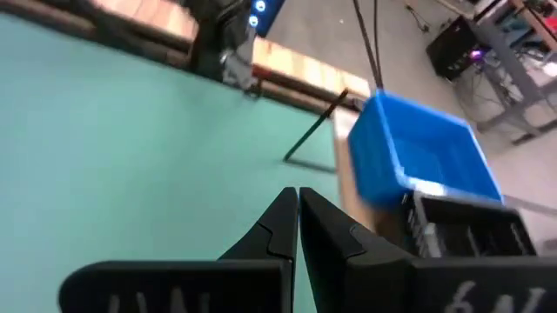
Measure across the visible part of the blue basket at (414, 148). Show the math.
True span ≈ 15.9 cm
Edge pixels: (350, 151), (477, 145)
Span in the image = √((477 − 350)² + (151 − 145)²) = 127 px
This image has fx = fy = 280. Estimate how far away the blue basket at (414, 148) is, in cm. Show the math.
Distance = focal length × true span ÷ span in the image = 280 × 15.9 ÷ 127 = 35.1 cm
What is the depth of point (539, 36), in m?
2.989
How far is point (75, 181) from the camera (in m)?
0.338
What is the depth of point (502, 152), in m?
2.833
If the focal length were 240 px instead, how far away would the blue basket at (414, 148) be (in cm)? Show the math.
Distance = focal length × true span ÷ span in the image = 240 × 15.9 ÷ 127 = 30.0 cm
